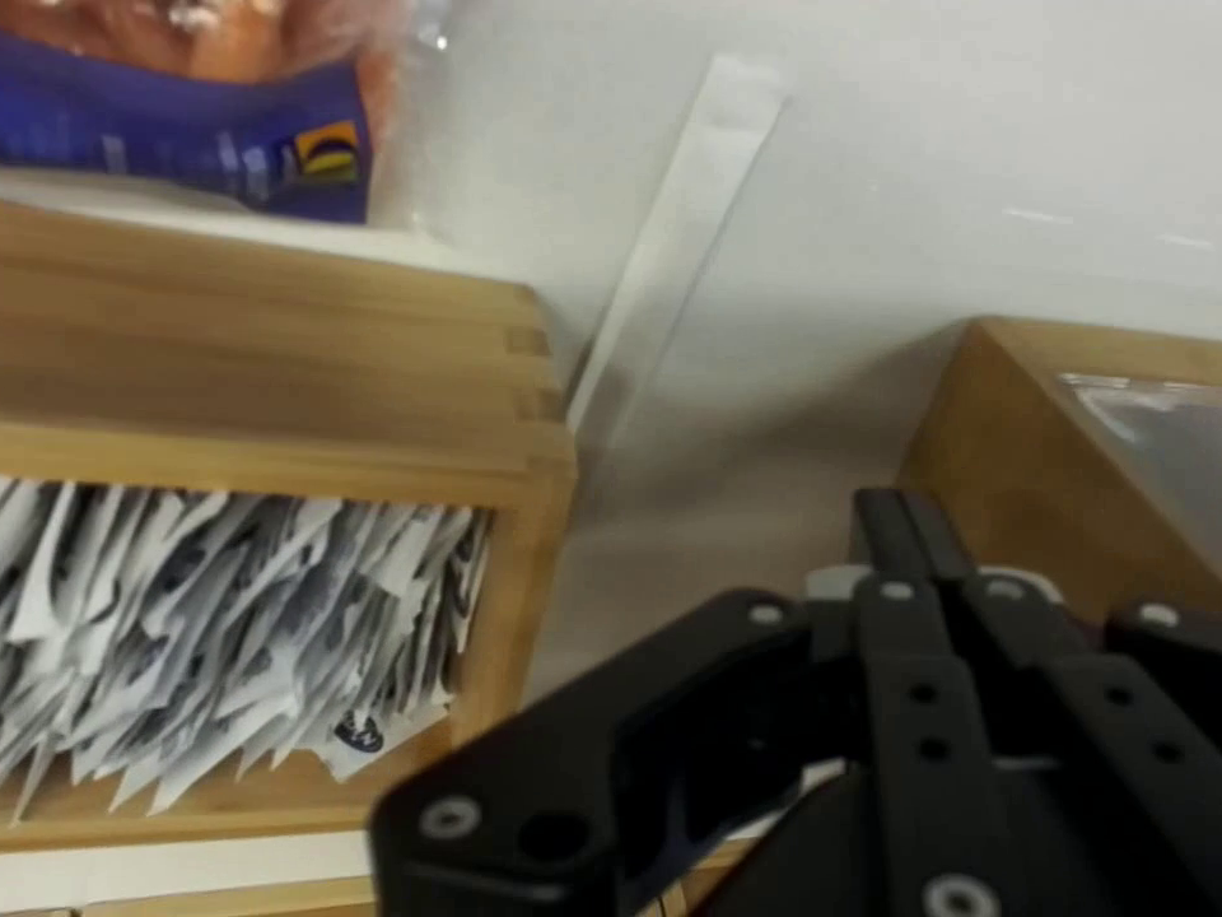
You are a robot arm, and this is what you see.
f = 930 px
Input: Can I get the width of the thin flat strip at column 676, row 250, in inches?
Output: 0.6 inches
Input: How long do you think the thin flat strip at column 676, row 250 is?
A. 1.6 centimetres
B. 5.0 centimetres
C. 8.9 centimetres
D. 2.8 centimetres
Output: C
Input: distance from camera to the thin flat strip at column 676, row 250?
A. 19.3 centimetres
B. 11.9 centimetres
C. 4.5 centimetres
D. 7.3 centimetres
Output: A
